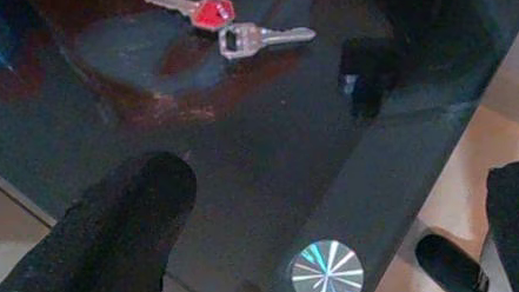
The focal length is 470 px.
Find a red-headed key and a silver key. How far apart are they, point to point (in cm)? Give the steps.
Red-headed key: at (211, 13), depth ≈ 23.8 cm
Silver key: at (241, 39), depth ≈ 23.1 cm
Offset in the image plane ≈ 2.2 cm
Depth offset = 23.8 − 23.1 = 0.7 cm
Distance = √(offset in the image plane² + depth offset²) = √(2.2² + 0.7²) = 2.3 cm
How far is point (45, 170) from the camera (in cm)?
21.0
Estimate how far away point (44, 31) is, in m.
0.237
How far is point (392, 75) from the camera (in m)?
0.231
